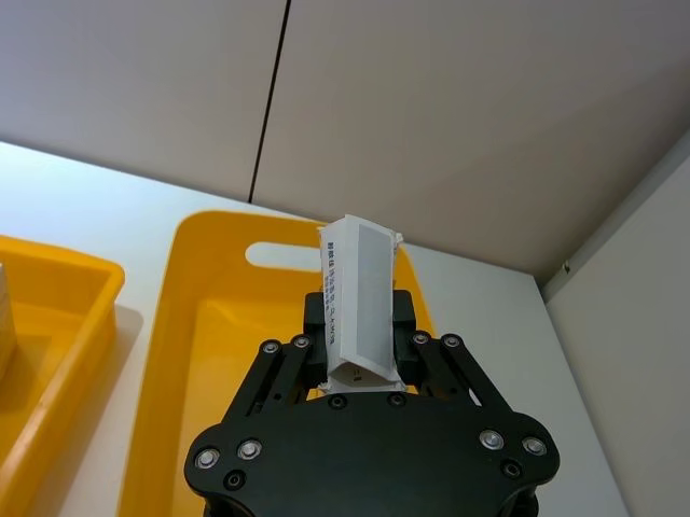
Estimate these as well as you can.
The carton seen at [361, 292] appears at a camera distance of 15.5 centimeters.
The distance between the lens and the point at [371, 358] is 14.9 centimeters.
The estimated depth of the point at [334, 23] from the camera is 37.7 centimeters.
